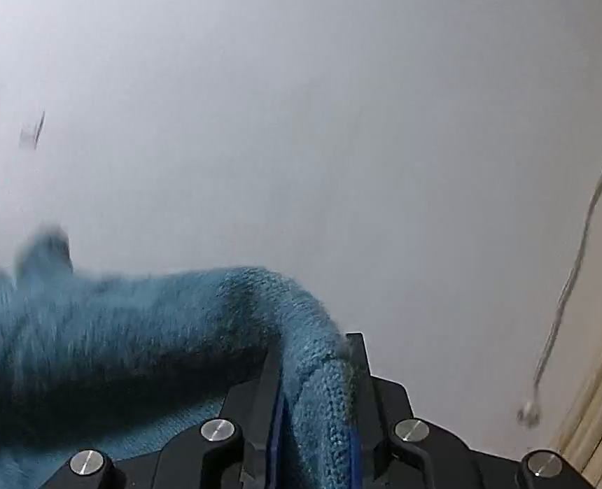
Question: What's the depth to the surface at (297, 220)? Round it. Say it as you would aloud.
Answer: Ninety-seven centimetres.

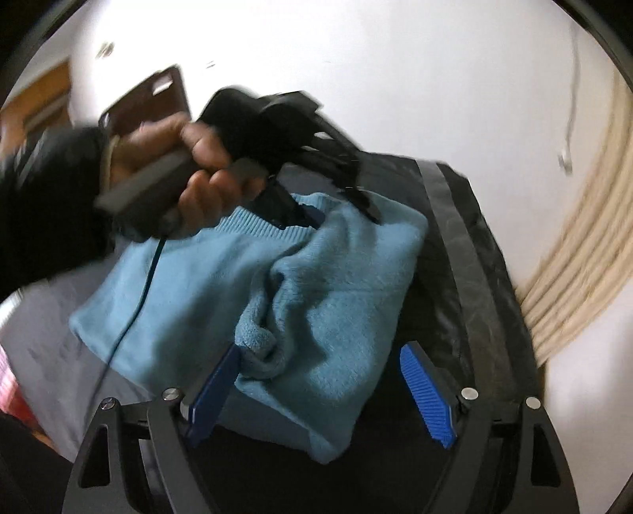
Question: What's the depth to the surface at (455, 237)? Round it. Say it as you would aloud.
Answer: Thirty-one centimetres.

